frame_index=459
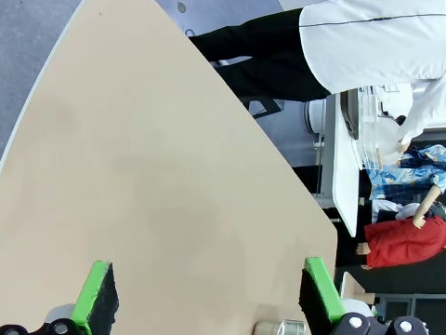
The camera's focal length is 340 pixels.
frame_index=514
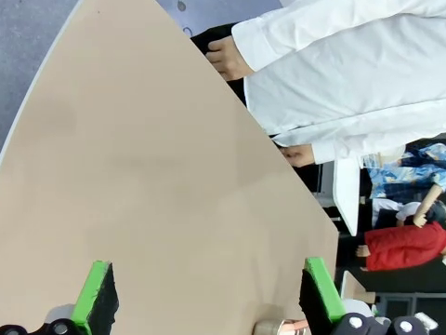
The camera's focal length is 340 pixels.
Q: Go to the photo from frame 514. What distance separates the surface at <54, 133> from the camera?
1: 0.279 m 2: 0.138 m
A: 1
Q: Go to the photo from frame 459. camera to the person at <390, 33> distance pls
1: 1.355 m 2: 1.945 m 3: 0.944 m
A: 3
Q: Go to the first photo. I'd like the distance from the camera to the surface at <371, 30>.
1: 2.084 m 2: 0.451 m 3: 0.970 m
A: 3
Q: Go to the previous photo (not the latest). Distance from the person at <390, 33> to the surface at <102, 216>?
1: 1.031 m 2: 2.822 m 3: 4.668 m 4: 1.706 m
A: 1
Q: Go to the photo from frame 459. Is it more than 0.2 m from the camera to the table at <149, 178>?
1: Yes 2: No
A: 1
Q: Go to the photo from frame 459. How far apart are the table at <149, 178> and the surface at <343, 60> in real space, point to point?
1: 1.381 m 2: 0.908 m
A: 2
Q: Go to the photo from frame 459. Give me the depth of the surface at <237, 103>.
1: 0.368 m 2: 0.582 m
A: 2
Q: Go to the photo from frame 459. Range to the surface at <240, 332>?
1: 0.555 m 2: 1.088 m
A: 1
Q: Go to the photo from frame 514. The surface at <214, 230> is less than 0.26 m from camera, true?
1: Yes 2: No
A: 2
